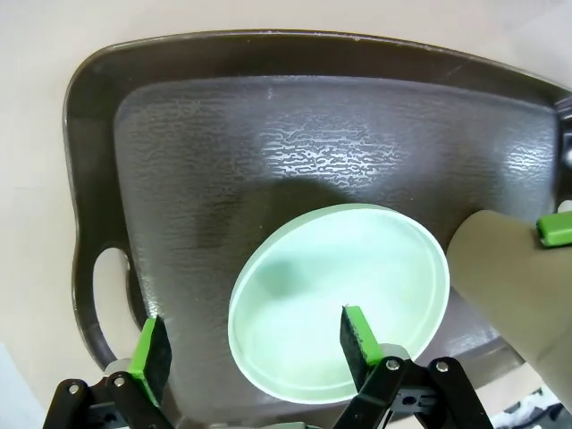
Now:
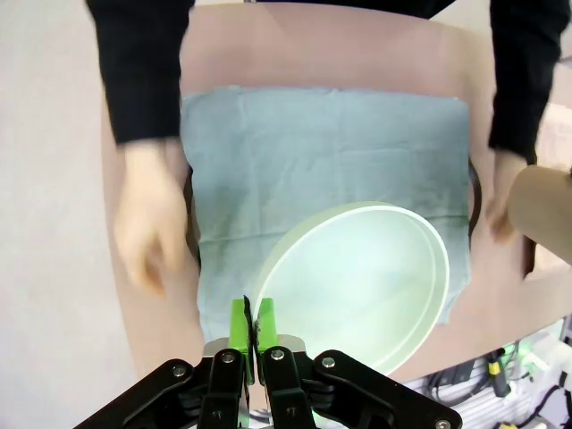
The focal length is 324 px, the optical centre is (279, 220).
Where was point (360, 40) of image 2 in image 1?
out of view
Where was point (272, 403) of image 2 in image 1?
on the gripper
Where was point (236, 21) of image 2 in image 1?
out of view
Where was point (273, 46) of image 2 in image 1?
out of view
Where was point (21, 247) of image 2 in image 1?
out of view
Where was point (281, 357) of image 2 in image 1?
on the gripper
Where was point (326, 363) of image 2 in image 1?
on the gripper
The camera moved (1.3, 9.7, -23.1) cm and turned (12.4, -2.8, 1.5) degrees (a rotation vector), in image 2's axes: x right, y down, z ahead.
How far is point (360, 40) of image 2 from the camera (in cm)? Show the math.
Match in image 1: out of view, so can't triangulate
Depth ~ 40.9 cm
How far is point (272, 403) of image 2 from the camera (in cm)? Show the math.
Match in image 1: it moves with the camera, so can't triangulate
Depth ~ 8.3 cm
